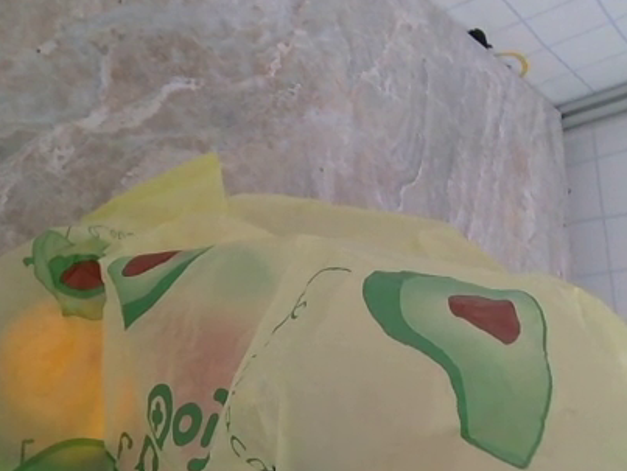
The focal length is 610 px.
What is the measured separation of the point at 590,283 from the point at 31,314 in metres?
0.761

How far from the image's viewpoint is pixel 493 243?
630 millimetres

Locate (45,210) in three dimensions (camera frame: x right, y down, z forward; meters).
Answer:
(-0.126, -0.012, 0.281)

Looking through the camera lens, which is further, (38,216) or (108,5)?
(108,5)

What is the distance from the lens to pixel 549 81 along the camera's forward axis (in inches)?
32.69

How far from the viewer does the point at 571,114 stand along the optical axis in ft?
2.897

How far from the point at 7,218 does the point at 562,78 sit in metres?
0.746

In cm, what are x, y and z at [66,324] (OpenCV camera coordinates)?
(-10.3, 3.7, 24.6)

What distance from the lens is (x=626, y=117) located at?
0.854 metres

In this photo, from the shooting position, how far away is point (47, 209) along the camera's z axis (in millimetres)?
282

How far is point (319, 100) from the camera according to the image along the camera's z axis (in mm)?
457

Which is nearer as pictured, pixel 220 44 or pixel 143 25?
pixel 143 25

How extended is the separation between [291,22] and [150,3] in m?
0.124

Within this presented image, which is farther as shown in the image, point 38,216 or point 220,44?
point 220,44

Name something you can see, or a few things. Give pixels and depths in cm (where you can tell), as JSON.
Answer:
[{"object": "bag", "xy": [406, 429]}, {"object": "orange fruit", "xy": [49, 359], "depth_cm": 23.9}]

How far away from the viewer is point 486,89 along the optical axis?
680 millimetres

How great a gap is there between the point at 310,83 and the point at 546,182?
0.430 meters

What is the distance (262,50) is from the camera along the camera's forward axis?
0.420 meters
